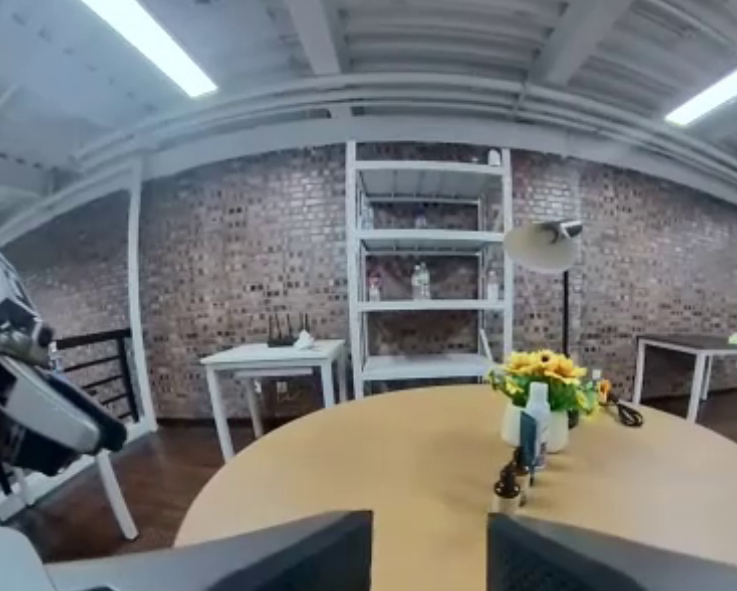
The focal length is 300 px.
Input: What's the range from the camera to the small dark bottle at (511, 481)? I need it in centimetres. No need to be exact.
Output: 27 cm.
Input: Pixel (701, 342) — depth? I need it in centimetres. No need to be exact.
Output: 167 cm.
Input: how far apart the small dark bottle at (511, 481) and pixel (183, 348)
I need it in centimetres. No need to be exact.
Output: 312 cm.
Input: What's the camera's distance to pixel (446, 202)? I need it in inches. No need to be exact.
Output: 96 in.
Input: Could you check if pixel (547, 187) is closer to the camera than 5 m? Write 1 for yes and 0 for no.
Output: 1
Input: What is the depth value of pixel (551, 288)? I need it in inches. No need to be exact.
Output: 93 in.
